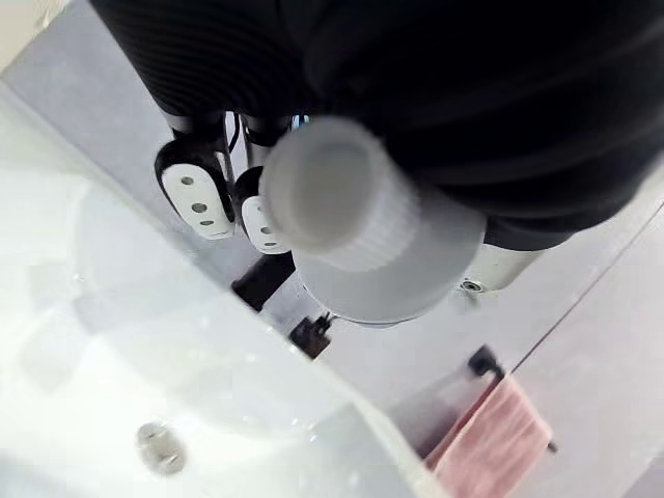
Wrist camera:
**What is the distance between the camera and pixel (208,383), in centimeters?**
Close to 32.7 cm.

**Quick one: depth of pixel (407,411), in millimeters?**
It's 575 mm away.

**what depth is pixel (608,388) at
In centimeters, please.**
72.8 cm from the camera.

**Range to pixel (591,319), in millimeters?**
669 mm or so.

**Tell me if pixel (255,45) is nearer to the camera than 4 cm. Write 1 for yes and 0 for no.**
0

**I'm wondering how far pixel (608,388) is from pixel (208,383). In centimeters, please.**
88.4 cm

